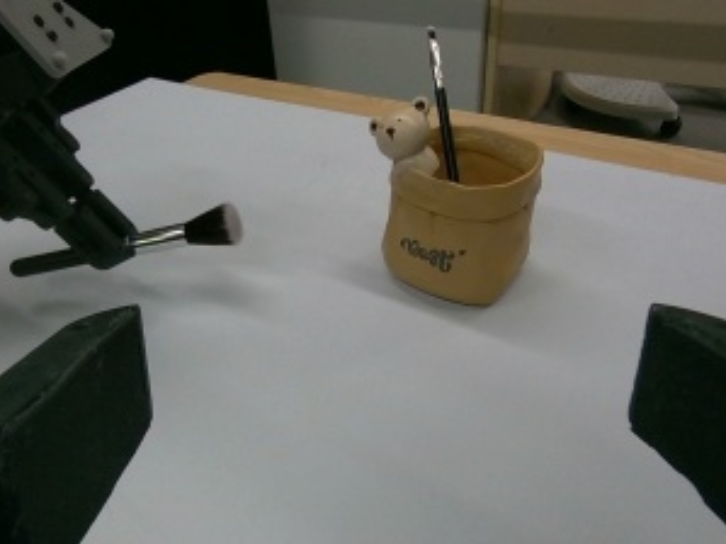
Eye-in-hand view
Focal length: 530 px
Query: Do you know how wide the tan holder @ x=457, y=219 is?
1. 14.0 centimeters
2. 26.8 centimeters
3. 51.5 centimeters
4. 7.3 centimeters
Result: 4
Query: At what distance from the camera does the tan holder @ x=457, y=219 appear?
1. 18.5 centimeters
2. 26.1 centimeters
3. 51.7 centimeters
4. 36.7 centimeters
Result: 2
